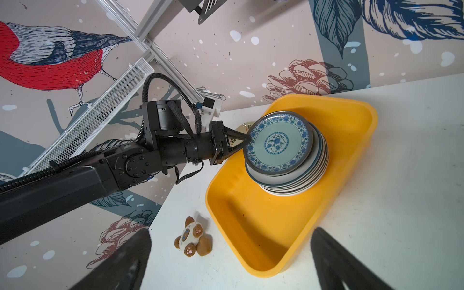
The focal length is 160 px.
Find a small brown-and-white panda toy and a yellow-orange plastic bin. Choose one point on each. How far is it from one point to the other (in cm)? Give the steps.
Small brown-and-white panda toy: at (192, 242), depth ≈ 40.9 cm
Yellow-orange plastic bin: at (266, 225), depth ≈ 35.3 cm
Offset in the image plane ≈ 18.7 cm
Depth offset = 40.9 - 35.3 = 5.6 cm
Distance = √(offset in the image plane² + depth offset²) = √(18.7² + 5.6²) = 19.5 cm
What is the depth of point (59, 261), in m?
0.494
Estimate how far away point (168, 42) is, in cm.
60.9
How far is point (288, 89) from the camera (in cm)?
53.0
